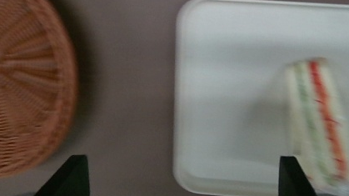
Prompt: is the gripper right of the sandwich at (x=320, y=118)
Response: No

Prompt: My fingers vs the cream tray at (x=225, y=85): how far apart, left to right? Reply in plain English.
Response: Measured left/right from the fingertips, the cream tray at (x=225, y=85) sits 33 millimeters to the right.

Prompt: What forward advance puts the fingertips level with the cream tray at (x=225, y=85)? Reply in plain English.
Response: The approach-axis offset between the TCP and the cream tray at (x=225, y=85) is 252 millimeters.

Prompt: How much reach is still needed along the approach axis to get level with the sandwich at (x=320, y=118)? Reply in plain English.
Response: The forward distance from the fingertips along the gripper's pointing direction to the sandwich at (x=320, y=118) is 201 millimeters.

